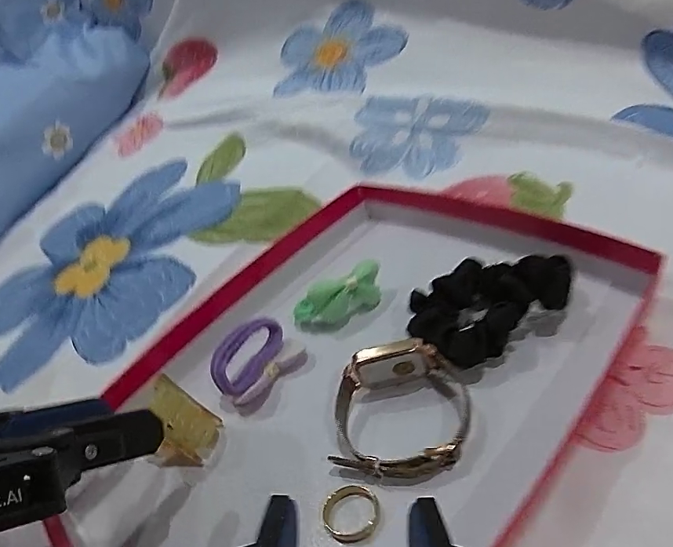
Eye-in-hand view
Q1. Given pixel (174, 186) and pixel (627, 210), return the one closer to the camera.
A1. pixel (627, 210)

Q2. How far do you reckon pixel (434, 132) is from pixel (268, 104)? Answer in cm. Roughly is fine. Don't use digits.
A2. nineteen centimetres

Q3. Would you say pixel (98, 513) sits under 10 centimetres away from the camera?
A3. nope

Q4. Pixel (96, 275) vs pixel (268, 104), which is nearer the lens?
A4. pixel (96, 275)

Q5. How far is pixel (205, 313) from where the picture was taken? Answer in cm. Roughly is fine. Don't use digits.
A5. twenty-eight centimetres

Q6. What is the distance between the camera and pixel (434, 132)? Answer in cm. Roughly is fine. Don't use digits.
A6. thirty-seven centimetres

Q7. Find the distance between pixel (174, 186) and pixel (627, 210). Answer in cm. Roughly is fine. Don't use digits.
A7. thirty-nine centimetres

Q8. How far off is pixel (98, 513) from pixel (96, 275)? Answer in cm. Roughly is fine. Don't use digits.
A8. twenty-four centimetres

